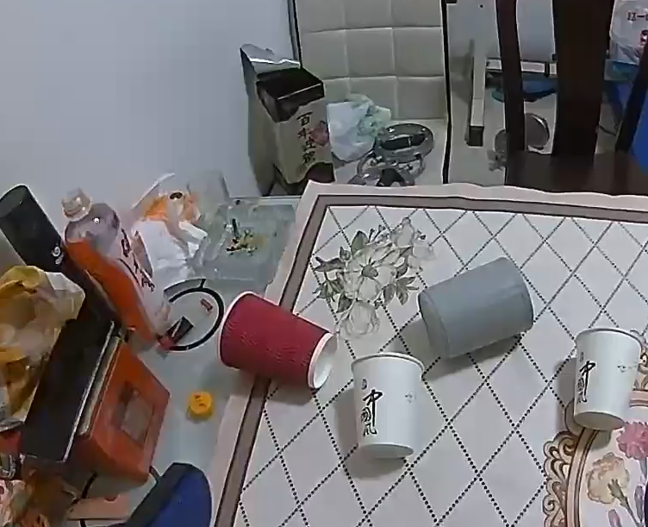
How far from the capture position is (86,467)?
53.7cm

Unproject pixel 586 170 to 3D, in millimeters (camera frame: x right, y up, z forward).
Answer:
(658, 251, 1222)

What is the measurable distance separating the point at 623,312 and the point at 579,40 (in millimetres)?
794

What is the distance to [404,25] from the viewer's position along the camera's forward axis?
1.253m

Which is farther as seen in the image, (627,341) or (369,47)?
(369,47)

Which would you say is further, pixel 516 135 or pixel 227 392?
pixel 516 135

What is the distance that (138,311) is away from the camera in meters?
0.612

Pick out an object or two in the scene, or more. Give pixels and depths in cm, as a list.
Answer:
- orange box [124, 410]: 50.6 cm
- bottle [96, 233]: 53.3 cm

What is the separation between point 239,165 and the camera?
114.3cm

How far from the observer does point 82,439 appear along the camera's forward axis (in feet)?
1.458

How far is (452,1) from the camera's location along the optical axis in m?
1.810

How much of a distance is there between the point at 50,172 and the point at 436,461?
0.570 metres

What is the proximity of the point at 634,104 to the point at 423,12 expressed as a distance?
57.9 centimetres

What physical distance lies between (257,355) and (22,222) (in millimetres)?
291

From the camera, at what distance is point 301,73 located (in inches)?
44.30

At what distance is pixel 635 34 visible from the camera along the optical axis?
1649 mm

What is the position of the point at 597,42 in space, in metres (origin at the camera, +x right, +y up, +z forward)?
(0.600, 0.527, 1.027)

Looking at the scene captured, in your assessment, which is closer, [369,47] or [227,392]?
[227,392]
